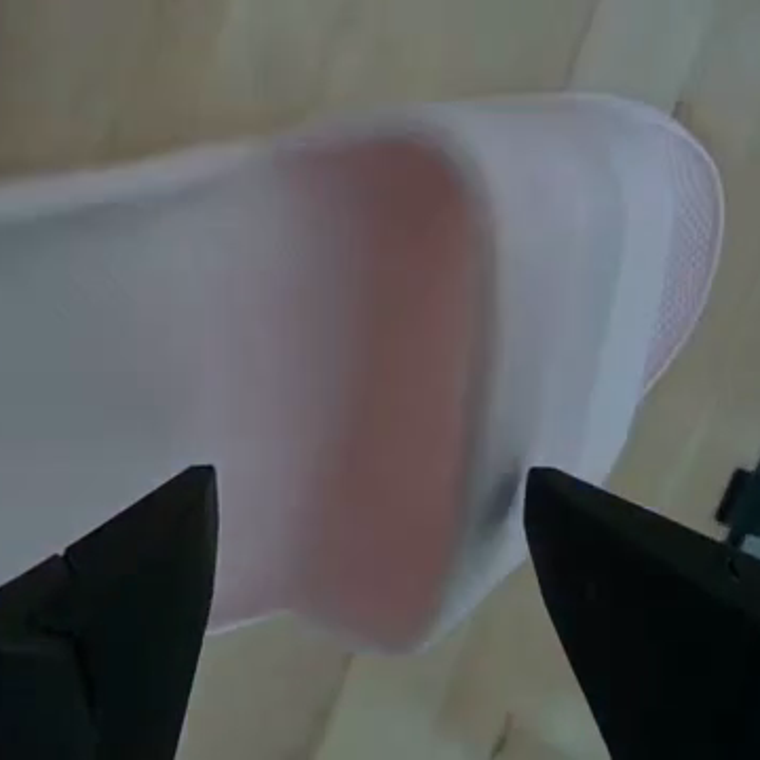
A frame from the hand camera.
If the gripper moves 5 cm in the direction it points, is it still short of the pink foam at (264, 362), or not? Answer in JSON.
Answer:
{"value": false}
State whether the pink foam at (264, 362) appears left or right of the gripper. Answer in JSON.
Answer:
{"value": "left"}
